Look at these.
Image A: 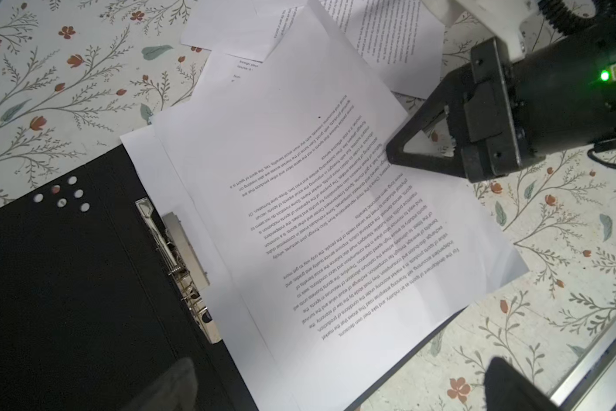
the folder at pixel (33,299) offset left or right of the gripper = left: 250 mm
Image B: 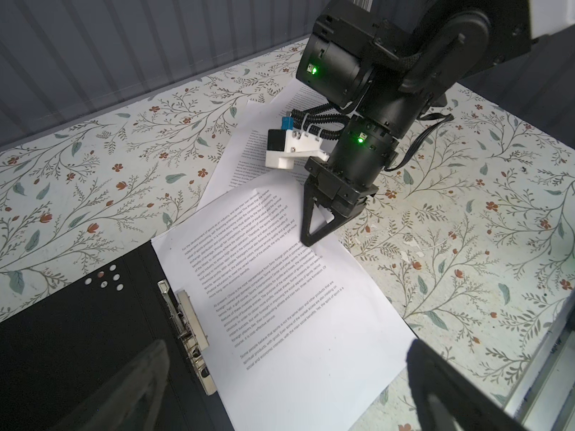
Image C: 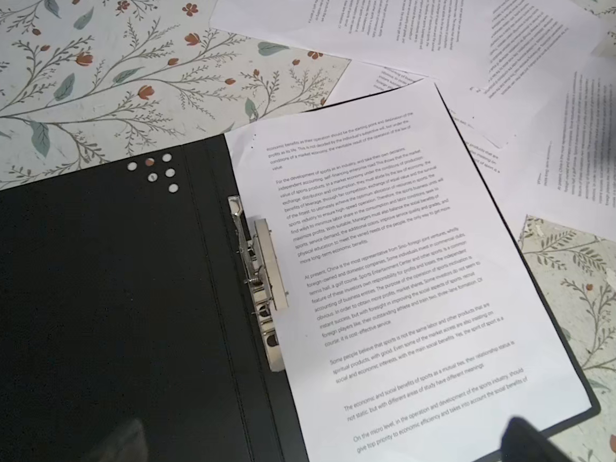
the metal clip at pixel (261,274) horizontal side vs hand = left
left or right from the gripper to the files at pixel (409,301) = right
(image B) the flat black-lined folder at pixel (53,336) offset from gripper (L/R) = left: 266 mm
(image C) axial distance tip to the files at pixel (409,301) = 174 mm
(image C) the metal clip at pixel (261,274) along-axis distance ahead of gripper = 179 mm
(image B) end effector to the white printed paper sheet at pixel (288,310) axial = 158 mm
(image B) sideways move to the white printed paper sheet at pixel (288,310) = right: 5 mm
